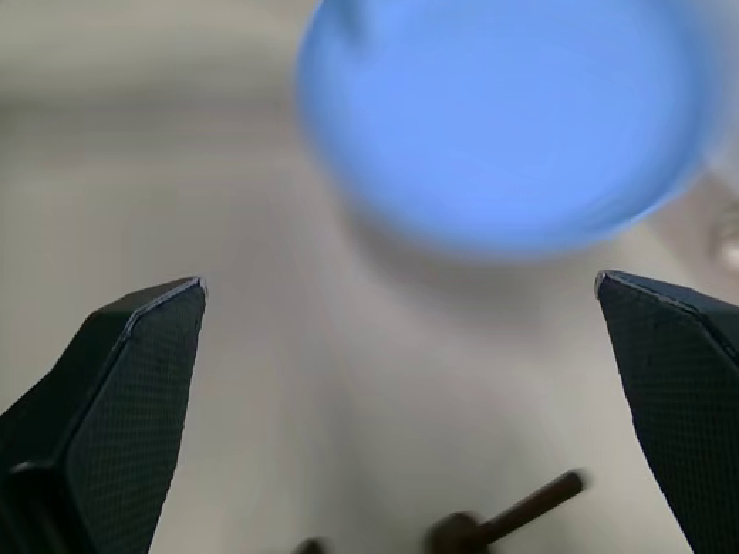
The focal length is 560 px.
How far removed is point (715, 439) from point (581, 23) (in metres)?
0.247

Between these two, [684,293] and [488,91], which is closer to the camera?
[684,293]

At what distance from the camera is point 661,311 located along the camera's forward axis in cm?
8.4

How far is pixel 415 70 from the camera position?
26.8 cm

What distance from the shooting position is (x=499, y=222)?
246mm

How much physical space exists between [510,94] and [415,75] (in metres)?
0.046

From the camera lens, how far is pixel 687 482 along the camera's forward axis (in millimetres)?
78

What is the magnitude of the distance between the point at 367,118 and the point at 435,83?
3.7 centimetres

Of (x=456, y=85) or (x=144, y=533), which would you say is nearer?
(x=144, y=533)

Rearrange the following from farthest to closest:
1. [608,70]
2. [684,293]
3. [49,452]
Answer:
[608,70]
[684,293]
[49,452]

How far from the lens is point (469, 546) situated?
0.799ft

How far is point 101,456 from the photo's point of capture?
0.205 feet

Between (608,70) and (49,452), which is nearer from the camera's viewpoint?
(49,452)

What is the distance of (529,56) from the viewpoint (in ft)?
0.869

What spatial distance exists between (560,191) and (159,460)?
0.698 feet

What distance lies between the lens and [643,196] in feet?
0.782

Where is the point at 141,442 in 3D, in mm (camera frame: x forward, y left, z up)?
(74, 30, -22)

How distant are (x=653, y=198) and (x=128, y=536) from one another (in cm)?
23.1

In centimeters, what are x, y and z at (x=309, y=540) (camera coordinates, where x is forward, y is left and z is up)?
(23.9, 2.6, -11.2)

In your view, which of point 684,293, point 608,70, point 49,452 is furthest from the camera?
point 608,70

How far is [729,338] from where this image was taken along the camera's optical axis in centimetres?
7.2

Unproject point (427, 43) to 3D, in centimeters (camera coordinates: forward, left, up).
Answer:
(27.1, -2.8, 11.4)
